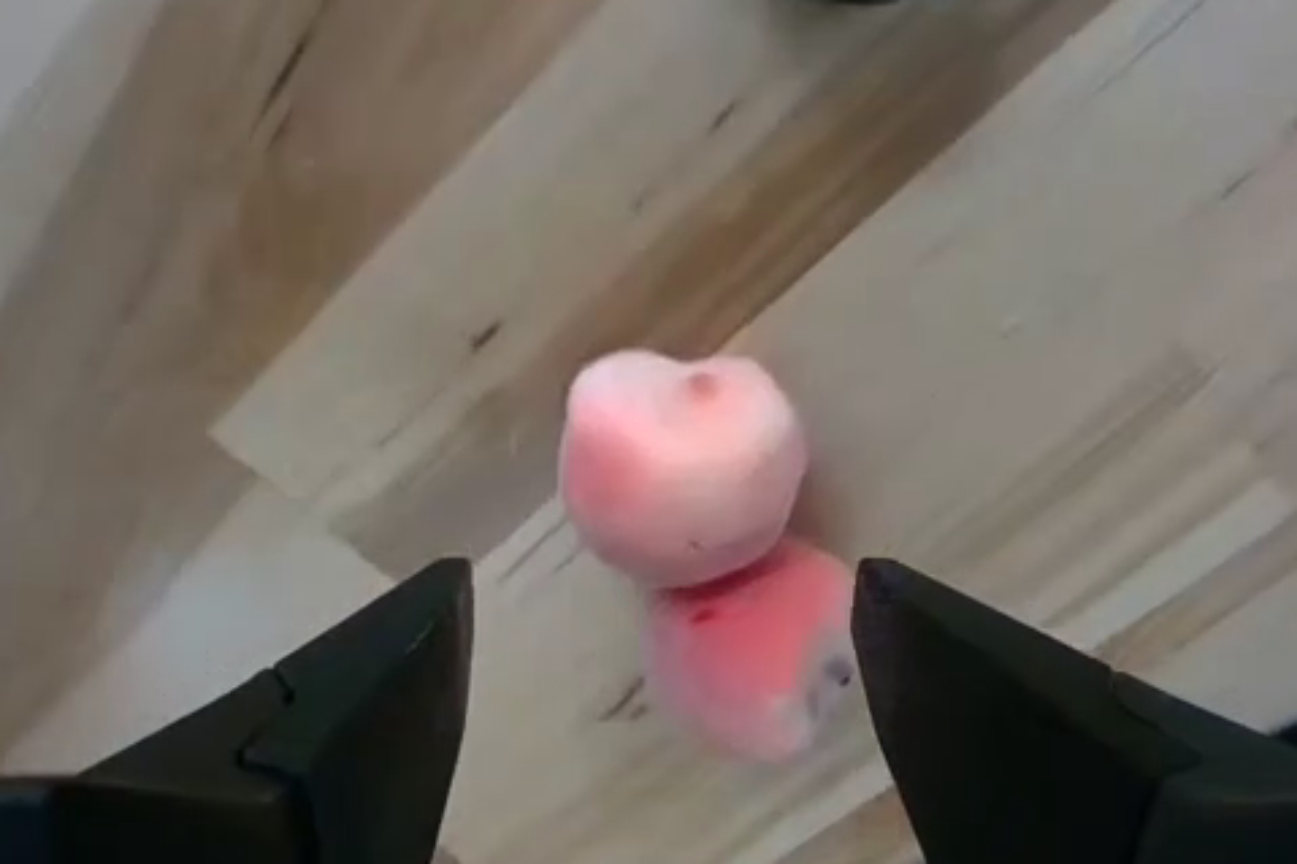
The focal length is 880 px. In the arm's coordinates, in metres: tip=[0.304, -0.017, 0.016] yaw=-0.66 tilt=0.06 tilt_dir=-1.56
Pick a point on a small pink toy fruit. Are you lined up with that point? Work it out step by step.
Small pink toy fruit: pixel (748, 632)
Going straight down, the gripper lands at: (679, 589)
Gap right in the picture ≈ 0.009 m
Gap up in the picture ≈ -0.007 m
Picture right, in the arm's axes = (cos(yaw), sin(yaw)) = (cos(-0.66), sin(-0.66)) = (0.790, -0.613)
Picture up, in the arm's axes = (-sin(yaw), cos(yaw)) = (0.613, 0.790)
Move = gap right × picture right + gap up × picture up = 0.009 × (0.790, -0.613) + (-0.007) × (0.613, 0.790) = (0.003, -0.011) m
Target = tip + move = (0.304, -0.017) + (0.003, -0.011) = (0.307, -0.028) m
Length of the move = √(0.003² + (-0.011)²) = 0.011 m
Lined up (within 0.02 m)? 0.011 < 0.02, so yes
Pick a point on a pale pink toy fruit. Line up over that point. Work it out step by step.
Pale pink toy fruit: pixel (683, 445)
Going straight down, the gripper lands at: (679, 589)
Gap right in the picture ≈ 0.000 m
Gap up in the picture ≈ 0.020 m
Picture right, in the arm's axes = (cos(yaw), sin(yaw)) = (cos(-0.66), sin(-0.66)) = (0.790, -0.613)
Picture up, in the arm's axes = (-sin(yaw), cos(yaw)) = (0.613, 0.790)
Move = gap right × picture right + gap up × picture up = 0.000 × (0.790, -0.613) + 0.020 × (0.613, 0.790) = (0.012, 0.016) m
Target = tip + move = (0.304, -0.017) + (0.012, 0.016) = (0.316, -0.001) m
Length of the move = √(0.012² + 0.016²) = 0.02000 m
Lined up already (within 0.02 m)? 0.02000 ≥ 0.02, so no
